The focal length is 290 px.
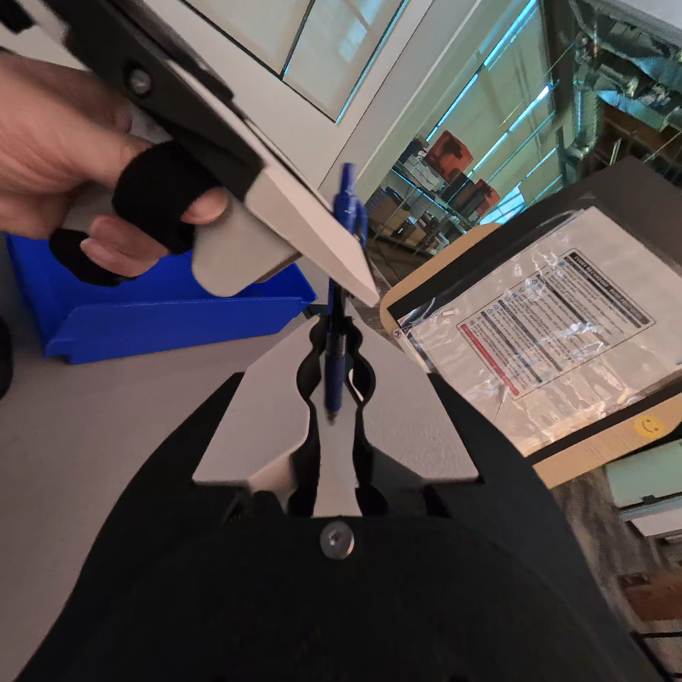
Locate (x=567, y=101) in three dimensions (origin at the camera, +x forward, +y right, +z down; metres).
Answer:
(4.366, 3.450, -3.661)

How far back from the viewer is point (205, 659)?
3.8 cm

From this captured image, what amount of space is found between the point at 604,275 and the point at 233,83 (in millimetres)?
2951

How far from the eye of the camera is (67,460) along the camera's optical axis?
23.9 cm

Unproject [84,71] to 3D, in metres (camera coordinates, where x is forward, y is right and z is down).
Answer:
(0.105, -0.094, -0.098)

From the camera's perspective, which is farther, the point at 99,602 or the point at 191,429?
the point at 191,429

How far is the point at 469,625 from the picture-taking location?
41mm

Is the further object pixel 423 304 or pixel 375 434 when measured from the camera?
pixel 423 304

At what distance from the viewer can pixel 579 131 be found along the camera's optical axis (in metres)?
4.331

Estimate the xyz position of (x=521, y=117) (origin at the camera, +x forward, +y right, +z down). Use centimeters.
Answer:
(434.2, 273.5, -339.8)

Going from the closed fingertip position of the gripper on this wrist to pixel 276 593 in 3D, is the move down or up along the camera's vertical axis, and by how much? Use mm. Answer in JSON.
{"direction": "down", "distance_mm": 52}

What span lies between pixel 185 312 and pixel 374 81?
3.530 meters

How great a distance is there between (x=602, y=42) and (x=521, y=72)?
1262 millimetres

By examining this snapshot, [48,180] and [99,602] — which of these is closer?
[99,602]

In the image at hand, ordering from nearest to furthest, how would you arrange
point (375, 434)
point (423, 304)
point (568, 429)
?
point (375, 434)
point (568, 429)
point (423, 304)

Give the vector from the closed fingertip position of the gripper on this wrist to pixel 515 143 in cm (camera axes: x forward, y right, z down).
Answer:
(462.1, 292.1, -327.9)

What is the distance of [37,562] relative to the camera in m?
0.199

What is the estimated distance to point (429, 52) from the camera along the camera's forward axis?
98.89 inches

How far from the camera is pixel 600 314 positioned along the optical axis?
0.354m

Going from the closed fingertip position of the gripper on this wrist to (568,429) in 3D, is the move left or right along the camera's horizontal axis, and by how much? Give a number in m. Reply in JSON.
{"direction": "right", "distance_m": 0.280}

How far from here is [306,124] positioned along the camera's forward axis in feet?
9.076

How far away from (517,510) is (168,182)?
13.3cm

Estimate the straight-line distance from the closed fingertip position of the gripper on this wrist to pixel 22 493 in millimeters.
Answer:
275

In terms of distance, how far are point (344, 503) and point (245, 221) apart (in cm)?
36.4

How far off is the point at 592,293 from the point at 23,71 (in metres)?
0.499

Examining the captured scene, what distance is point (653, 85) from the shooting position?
9.025 ft

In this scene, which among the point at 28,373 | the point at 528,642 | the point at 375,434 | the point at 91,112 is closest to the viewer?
the point at 528,642
